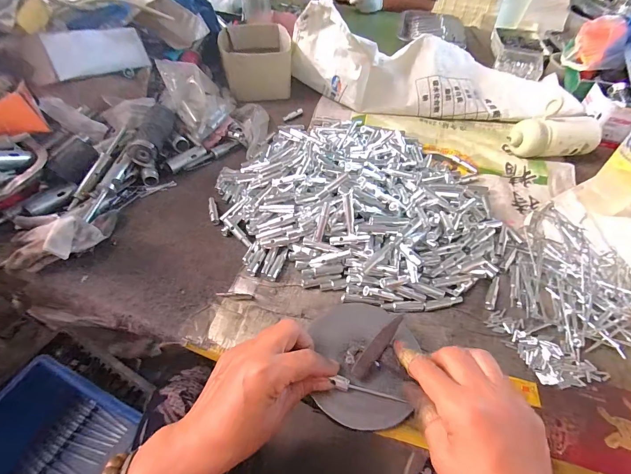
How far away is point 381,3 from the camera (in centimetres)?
111.0

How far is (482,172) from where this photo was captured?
57.7 centimetres

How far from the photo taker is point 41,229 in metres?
0.39

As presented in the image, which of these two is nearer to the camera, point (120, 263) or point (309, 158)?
point (120, 263)

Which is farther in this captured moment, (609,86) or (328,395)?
(609,86)

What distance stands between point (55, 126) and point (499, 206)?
71.8 centimetres

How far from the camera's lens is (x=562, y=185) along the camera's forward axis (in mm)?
559

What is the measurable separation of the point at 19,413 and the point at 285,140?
2.027 ft

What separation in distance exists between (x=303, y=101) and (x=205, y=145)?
26.2 cm

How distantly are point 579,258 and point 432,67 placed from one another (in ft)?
1.48

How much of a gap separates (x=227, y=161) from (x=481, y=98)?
54.2 centimetres

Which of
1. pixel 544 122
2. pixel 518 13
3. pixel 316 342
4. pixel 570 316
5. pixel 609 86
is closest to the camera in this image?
pixel 316 342

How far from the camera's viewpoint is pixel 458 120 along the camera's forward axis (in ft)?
2.18

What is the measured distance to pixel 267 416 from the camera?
0.27 metres

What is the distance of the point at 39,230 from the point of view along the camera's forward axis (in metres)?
0.39

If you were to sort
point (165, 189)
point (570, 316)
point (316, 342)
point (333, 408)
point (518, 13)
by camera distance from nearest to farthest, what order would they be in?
point (333, 408) → point (316, 342) → point (570, 316) → point (165, 189) → point (518, 13)

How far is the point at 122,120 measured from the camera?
541mm

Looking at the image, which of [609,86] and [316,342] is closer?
[316,342]

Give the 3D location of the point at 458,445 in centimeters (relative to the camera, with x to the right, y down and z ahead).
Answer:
(10.4, 15.1, 23.6)

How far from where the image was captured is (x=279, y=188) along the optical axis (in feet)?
1.47

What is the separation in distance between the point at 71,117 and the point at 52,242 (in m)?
0.24

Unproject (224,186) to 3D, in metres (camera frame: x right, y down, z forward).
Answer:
(-0.145, -0.080, 0.510)

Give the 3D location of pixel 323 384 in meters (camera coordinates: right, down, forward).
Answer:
(0.007, 0.139, 0.306)
